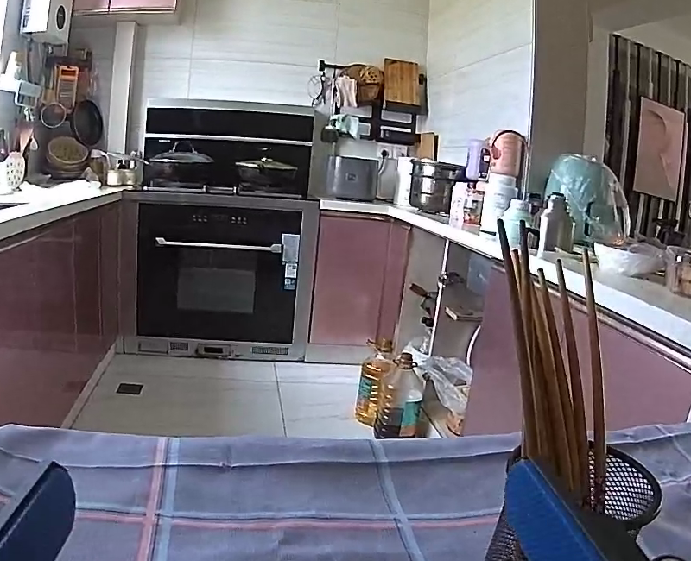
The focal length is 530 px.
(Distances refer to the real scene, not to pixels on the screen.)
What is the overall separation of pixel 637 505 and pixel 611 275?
37.02 inches

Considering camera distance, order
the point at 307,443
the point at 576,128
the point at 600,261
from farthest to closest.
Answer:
the point at 576,128 → the point at 600,261 → the point at 307,443

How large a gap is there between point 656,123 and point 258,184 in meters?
2.936

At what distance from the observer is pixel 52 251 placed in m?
1.427

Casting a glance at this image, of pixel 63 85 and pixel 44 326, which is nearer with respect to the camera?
pixel 44 326

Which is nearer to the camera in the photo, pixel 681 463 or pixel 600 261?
pixel 681 463

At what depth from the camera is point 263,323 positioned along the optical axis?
8.260 feet

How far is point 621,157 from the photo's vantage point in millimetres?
3342

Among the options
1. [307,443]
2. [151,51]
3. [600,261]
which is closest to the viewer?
[307,443]

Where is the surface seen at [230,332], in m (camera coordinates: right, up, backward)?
(-0.550, -0.248, -2.498)

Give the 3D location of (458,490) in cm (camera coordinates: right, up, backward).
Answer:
(9.0, -16.0, -38.3)

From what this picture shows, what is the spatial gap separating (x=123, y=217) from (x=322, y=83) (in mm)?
1326

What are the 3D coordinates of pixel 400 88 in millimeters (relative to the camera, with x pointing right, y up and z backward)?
(327, 1089, -2882)

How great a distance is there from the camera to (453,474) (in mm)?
401

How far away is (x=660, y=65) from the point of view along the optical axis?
3279mm

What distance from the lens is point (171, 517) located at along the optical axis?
311 mm

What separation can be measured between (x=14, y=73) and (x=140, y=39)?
0.907 meters

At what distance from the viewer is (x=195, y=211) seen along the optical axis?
2.332m

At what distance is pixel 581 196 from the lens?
165.5 centimetres

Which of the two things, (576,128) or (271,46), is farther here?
(271,46)

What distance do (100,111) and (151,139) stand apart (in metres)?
0.370

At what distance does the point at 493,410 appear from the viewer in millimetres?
1418

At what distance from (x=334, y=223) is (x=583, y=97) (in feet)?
4.084
